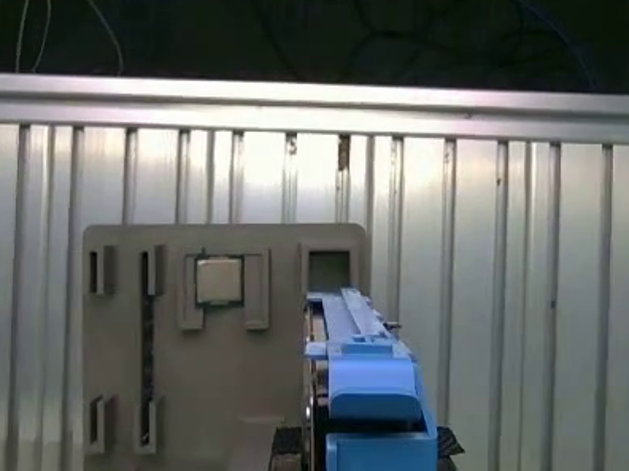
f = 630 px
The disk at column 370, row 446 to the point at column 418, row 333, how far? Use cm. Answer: 36.2 centimetres.
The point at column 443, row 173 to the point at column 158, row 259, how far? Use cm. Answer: 22.0 centimetres.
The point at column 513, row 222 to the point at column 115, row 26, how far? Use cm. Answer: 109.9 centimetres.
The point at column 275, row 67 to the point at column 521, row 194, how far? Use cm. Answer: 93.1 centimetres.
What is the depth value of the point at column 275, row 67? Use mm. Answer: 1316 millimetres.
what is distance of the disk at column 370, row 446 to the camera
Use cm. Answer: 12.1 centimetres.
